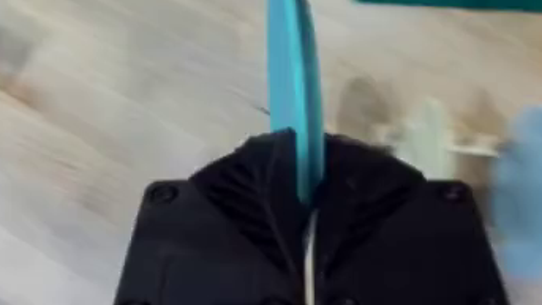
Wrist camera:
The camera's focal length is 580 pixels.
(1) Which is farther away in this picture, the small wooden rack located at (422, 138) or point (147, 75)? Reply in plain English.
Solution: Point (147, 75), I'd say.
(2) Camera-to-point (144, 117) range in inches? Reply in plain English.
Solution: Somewhere near 18.7 in.
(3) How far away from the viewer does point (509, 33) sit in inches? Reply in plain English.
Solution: Maybe 17.5 in.
